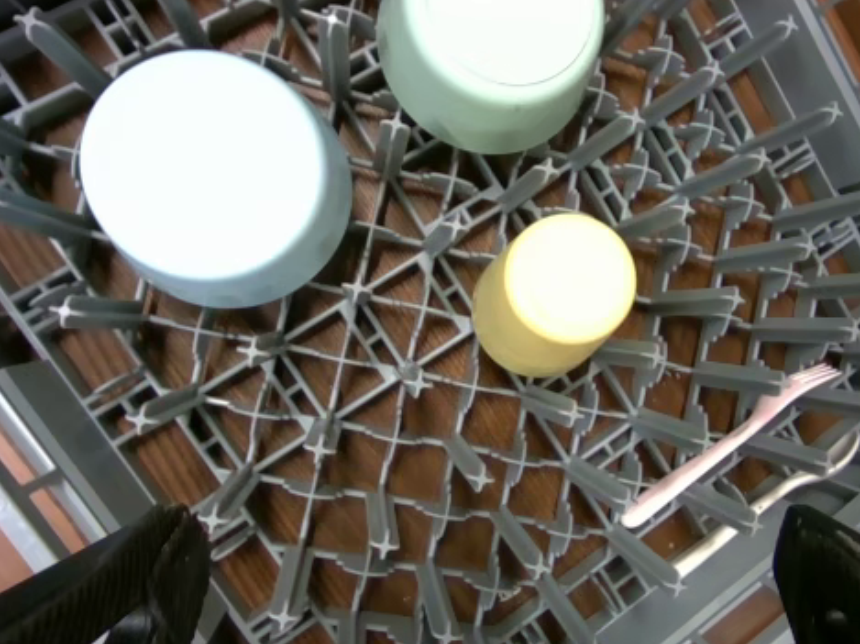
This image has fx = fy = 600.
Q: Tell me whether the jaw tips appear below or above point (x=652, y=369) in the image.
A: below
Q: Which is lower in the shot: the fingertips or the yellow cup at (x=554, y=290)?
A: the fingertips
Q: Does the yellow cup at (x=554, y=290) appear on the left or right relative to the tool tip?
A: right
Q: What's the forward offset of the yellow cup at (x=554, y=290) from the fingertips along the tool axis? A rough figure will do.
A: 0.16 m
